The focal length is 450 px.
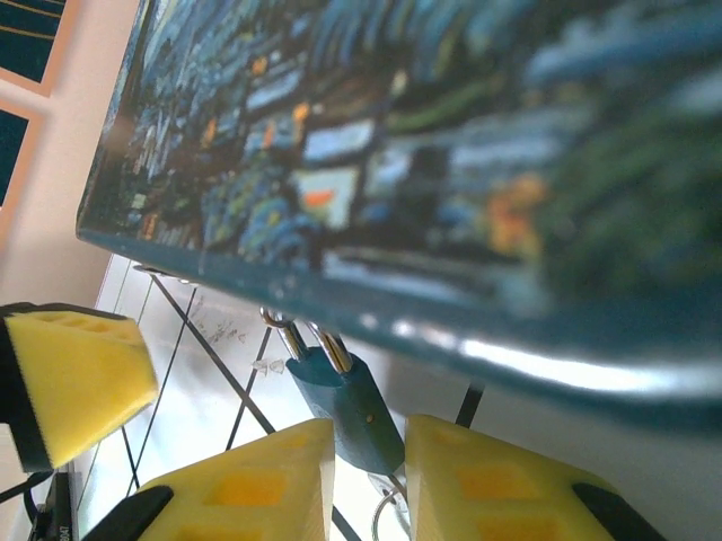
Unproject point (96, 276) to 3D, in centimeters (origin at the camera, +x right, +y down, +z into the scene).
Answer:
(-33.3, 0.2, 55.7)

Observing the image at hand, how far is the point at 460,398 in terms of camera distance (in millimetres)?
103

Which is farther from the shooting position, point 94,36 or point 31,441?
point 94,36

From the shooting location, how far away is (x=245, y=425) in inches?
6.95

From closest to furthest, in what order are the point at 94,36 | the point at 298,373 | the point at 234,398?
the point at 298,373 → the point at 234,398 → the point at 94,36

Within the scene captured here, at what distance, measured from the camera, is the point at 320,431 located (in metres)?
0.08

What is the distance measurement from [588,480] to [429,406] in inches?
1.92

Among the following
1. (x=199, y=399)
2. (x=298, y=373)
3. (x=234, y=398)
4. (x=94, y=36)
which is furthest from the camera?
(x=94, y=36)

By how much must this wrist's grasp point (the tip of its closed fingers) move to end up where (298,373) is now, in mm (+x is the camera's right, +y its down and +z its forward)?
(-15, -14, 0)

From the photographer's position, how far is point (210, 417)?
203 millimetres

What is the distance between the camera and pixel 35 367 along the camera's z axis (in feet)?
0.51

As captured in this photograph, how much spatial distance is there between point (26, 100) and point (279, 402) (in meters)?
0.53

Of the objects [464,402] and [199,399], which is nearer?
[464,402]

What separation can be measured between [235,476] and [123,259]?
17.32 inches

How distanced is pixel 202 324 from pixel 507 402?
0.18 m

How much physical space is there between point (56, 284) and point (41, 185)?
119mm

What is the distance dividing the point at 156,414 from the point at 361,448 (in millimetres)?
212

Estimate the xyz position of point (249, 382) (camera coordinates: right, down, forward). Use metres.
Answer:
(-0.045, 0.044, 0.183)

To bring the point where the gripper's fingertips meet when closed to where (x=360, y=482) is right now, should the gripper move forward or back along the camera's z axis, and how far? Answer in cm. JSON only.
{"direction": "forward", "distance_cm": 2.8}

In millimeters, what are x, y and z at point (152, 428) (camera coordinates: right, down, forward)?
(-122, 90, 260)

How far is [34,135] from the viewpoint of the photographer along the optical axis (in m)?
0.50

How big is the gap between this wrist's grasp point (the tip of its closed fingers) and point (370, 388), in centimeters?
1.2

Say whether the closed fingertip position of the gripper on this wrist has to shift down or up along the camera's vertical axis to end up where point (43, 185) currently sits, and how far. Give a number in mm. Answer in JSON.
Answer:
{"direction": "up", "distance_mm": 139}

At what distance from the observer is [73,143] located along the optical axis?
515 mm

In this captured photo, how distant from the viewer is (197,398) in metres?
0.22

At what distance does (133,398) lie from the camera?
148mm

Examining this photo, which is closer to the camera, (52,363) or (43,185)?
(52,363)
